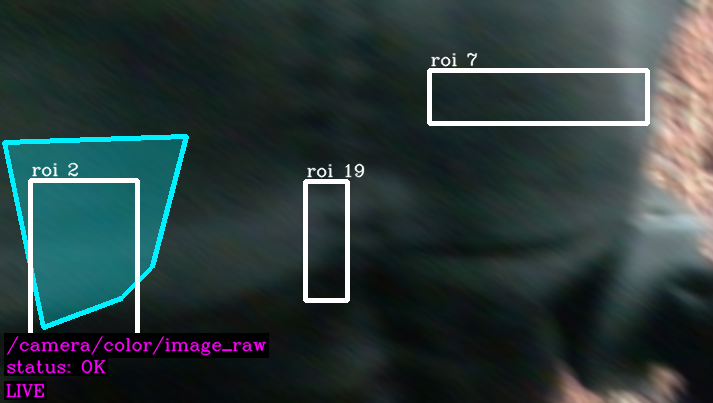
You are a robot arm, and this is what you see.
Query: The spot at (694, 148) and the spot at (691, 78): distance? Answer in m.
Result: 0.018
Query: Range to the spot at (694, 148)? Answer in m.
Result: 0.157
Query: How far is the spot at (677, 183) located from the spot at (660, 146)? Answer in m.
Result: 0.010
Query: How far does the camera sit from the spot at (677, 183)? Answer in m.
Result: 0.154
